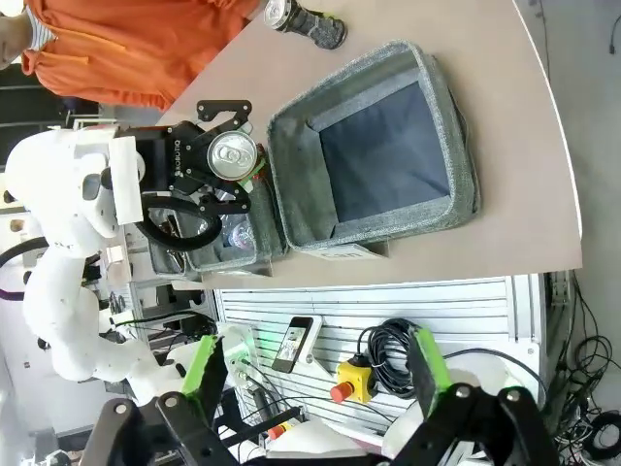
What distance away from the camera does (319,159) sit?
572mm

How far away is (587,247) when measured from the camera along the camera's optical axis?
94.4 cm

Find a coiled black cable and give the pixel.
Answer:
(393, 339)

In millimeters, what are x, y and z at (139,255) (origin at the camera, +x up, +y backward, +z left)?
(-108, -2299, 1227)

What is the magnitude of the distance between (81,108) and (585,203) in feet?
19.983

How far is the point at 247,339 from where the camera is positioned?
1.064 metres

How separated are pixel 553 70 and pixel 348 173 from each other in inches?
40.24

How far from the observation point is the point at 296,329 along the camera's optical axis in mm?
844

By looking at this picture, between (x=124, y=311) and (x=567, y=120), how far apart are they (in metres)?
2.740

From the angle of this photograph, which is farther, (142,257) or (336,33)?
(142,257)

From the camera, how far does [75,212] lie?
0.322 metres

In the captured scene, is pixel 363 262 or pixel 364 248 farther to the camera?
pixel 363 262

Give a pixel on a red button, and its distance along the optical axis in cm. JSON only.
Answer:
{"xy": [354, 374], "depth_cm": 69.6}

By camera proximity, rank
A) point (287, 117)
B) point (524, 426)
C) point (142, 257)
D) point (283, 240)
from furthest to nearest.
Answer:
1. point (142, 257)
2. point (283, 240)
3. point (287, 117)
4. point (524, 426)

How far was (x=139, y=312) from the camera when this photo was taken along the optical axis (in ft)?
7.368

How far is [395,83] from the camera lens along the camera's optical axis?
1.457 feet

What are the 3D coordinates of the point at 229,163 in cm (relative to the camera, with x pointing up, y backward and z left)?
(8.1, -35.5, 8.5)

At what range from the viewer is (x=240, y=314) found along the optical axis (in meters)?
1.105

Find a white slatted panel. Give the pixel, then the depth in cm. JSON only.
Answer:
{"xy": [466, 311], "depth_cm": 56.3}

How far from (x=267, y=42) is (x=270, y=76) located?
8.1 centimetres
